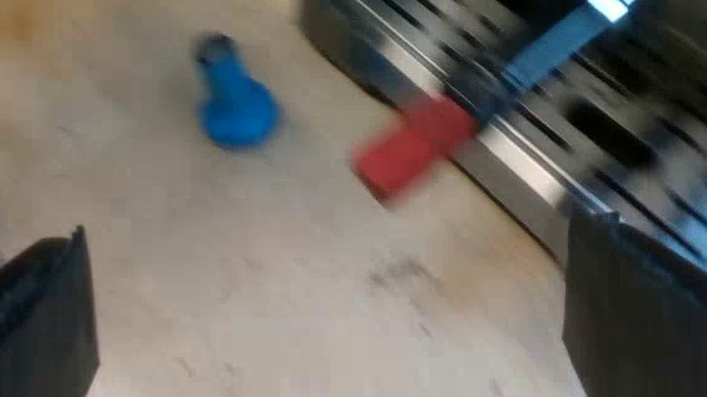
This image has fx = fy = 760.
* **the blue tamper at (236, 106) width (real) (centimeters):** 4.3
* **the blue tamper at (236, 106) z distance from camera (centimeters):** 46.6
